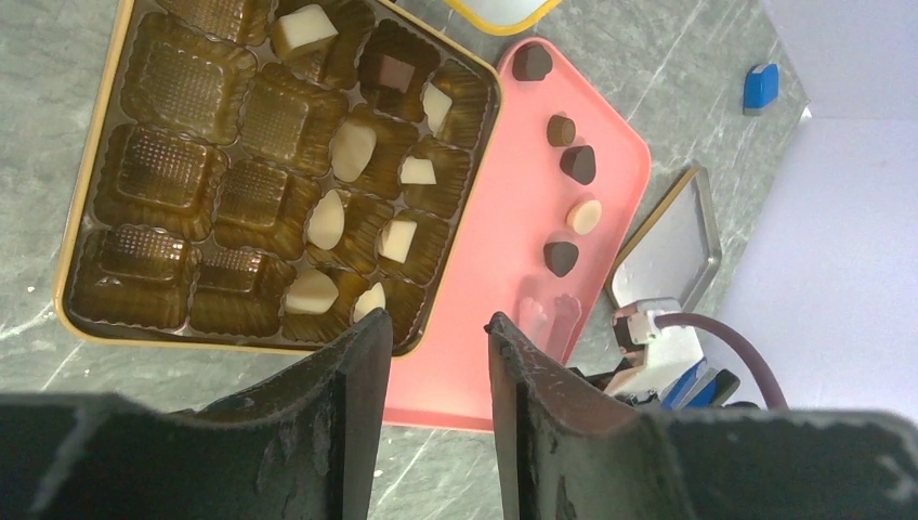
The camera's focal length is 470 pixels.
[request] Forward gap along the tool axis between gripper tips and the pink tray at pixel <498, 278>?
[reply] roughly 15.8cm
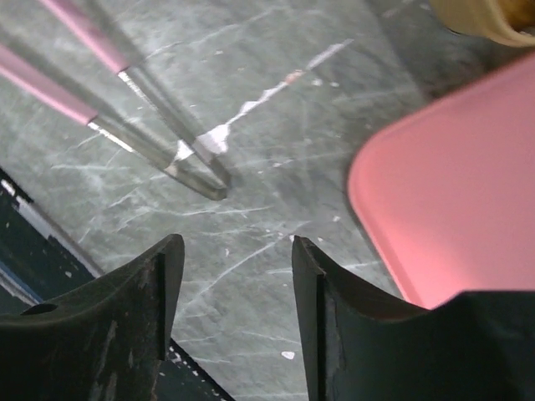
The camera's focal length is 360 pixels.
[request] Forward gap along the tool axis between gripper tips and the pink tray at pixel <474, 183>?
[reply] roughly 5.2cm
